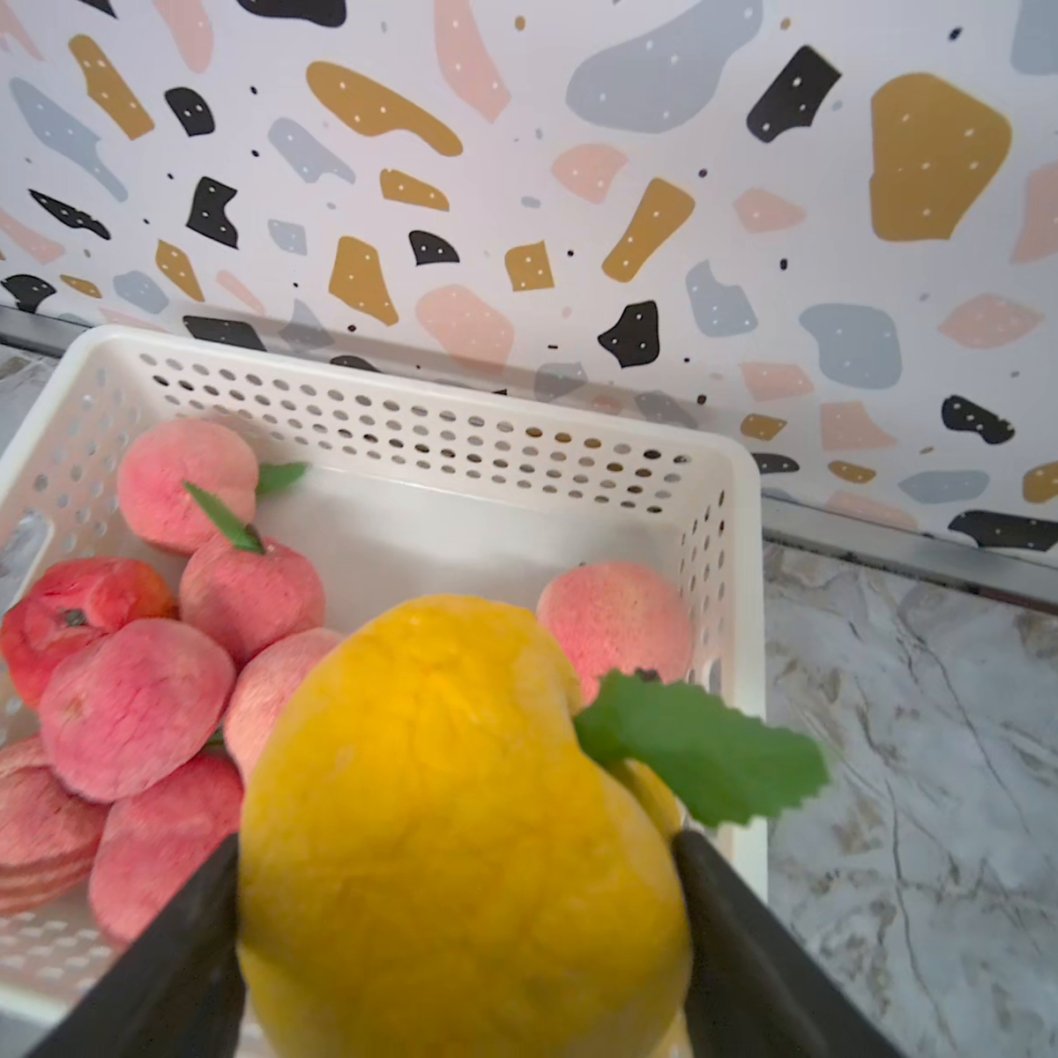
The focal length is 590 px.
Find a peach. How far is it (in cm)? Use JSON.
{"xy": [133, 703], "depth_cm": 21.0}
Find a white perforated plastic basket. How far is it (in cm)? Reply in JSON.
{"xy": [462, 490], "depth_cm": 34.9}
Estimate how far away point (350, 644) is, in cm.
8.8
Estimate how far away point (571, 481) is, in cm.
32.0
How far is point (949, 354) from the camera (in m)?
0.265
